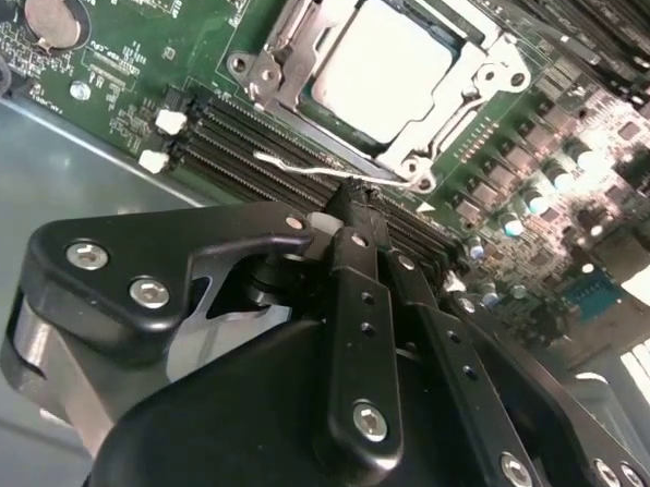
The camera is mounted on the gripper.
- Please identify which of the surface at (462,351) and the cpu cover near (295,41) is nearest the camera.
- The nearer one is the surface at (462,351).
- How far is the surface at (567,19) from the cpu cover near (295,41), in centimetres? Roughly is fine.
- Looks like 10 centimetres.
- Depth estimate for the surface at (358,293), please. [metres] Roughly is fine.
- It's about 0.09 metres away.
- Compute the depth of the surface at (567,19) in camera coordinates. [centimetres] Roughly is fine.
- About 15 centimetres.
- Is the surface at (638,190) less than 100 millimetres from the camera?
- Nope.
